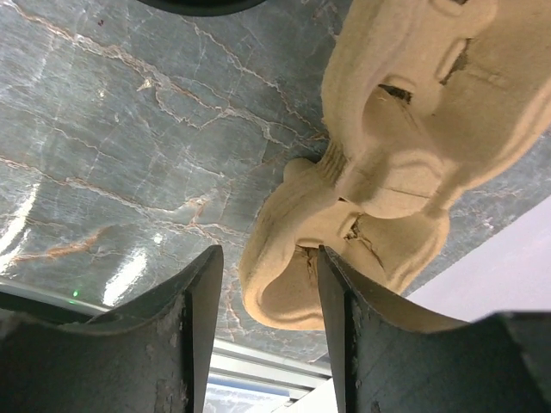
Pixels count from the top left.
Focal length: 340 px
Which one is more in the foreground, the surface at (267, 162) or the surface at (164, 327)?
the surface at (164, 327)
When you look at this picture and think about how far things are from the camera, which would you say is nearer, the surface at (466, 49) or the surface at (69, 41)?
the surface at (69, 41)
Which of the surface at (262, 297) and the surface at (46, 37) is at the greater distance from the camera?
the surface at (262, 297)
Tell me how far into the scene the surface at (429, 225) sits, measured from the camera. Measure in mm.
179 mm
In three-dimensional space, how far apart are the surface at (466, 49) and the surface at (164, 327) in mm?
179 mm
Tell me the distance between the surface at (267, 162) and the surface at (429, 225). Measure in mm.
96 mm
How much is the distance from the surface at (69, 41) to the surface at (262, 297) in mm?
146 mm
